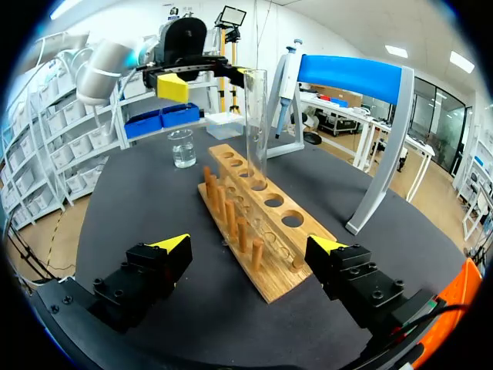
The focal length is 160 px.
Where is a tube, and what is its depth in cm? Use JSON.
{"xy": [256, 77], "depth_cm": 11.4}
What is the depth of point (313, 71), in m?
0.248
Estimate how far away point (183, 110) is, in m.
1.479
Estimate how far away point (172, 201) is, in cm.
28.6
